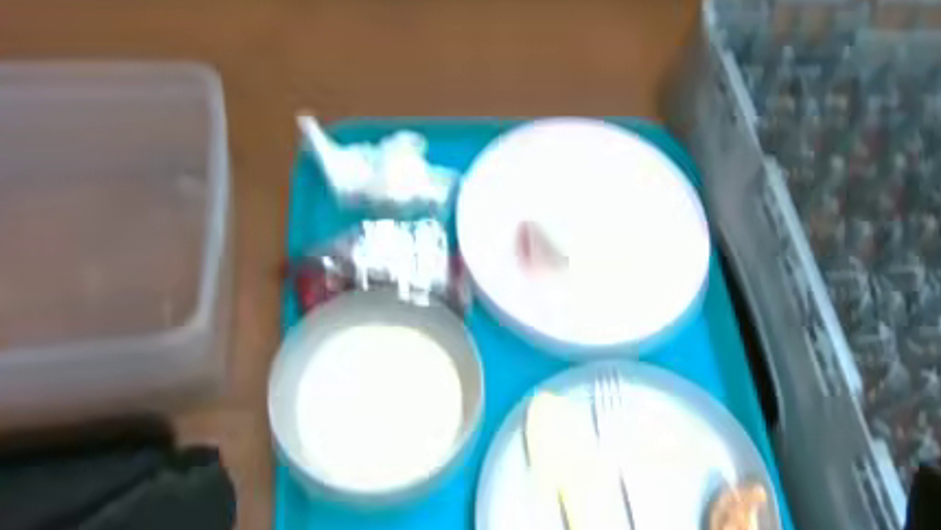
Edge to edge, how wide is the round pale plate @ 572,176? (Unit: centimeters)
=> 18.4 cm
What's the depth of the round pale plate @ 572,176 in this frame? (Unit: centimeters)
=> 55.1 cm
